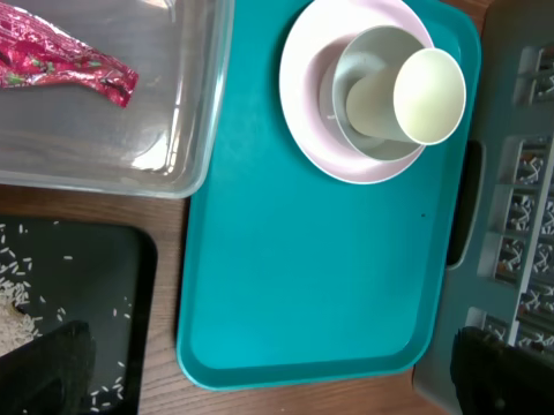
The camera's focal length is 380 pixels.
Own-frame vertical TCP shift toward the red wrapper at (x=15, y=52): up
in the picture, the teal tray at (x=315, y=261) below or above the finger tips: above
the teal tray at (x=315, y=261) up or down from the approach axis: down
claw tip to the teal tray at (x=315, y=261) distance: 29.9 centimeters
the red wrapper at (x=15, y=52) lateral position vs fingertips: 17.1 centimeters left
